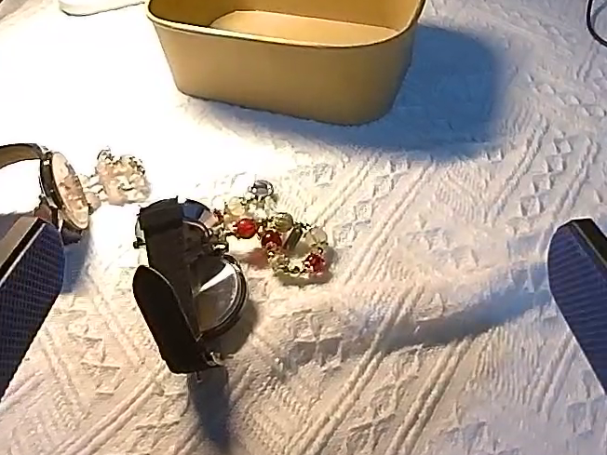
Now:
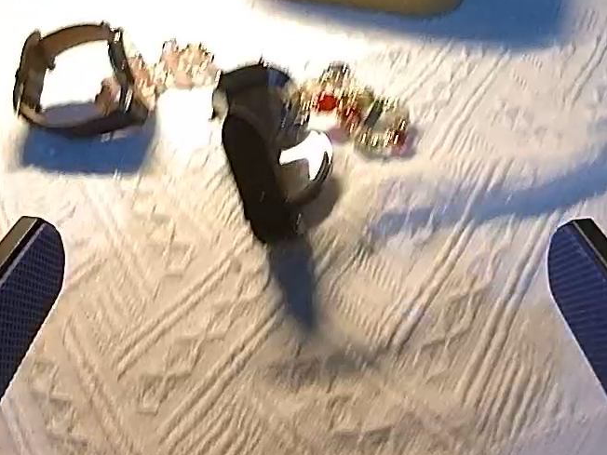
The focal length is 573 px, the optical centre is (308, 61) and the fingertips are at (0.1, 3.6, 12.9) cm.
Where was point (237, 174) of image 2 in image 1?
[149, 319]
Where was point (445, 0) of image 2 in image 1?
[374, 107]
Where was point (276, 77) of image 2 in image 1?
[193, 210]
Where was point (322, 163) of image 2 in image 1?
[237, 295]
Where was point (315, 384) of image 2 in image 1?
out of view
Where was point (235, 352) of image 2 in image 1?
out of view
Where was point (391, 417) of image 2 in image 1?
out of view
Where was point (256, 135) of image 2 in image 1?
[164, 284]
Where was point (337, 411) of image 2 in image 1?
out of view
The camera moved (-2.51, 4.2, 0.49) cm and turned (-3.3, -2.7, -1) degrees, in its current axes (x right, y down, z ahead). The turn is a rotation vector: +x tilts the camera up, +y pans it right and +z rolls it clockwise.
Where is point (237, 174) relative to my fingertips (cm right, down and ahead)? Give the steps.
Match in image 1: (149, 319)
Lens distortion: too large to triangulate
Depth by eye ≈ 18.2 cm
Right of the camera = (x − centre x) × depth / focal length = (237 − 308) × 18.2 / 573 = -2.3 cm
Down from the camera = (y − centre y) × depth / focal length = (174 − 61) × 18.2 / 573 = 3.6 cm
From the fingertips = (right, down, depth) − fingertips = (-2.3, 3.6, 18.2) − (0.1, 3.6, 12.9) = (-2.4, 0.0, 5.3) cm
Would closing now pinch that exact spot? no
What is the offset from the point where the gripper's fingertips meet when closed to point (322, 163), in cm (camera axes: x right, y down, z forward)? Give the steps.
Match in image 1: (237, 295)
Lens distortion: too large to triangulate
Depth by eye ≈ 22.3 cm
Right of the camera = (x − centre x) × depth / focal length = (322 − 308) × 22.3 / 573 = 0.5 cm
Down from the camera = (y − centre y) × depth / focal length = (163 − 61) × 22.3 / 573 = 4.0 cm
From the fingertips = (right, down, depth) − fingertips = (0.5, 4.0, 22.3) − (0.1, 3.6, 12.9) = (0.4, 0.4, 9.4) cm
Would closing now pinch that exact spot? no
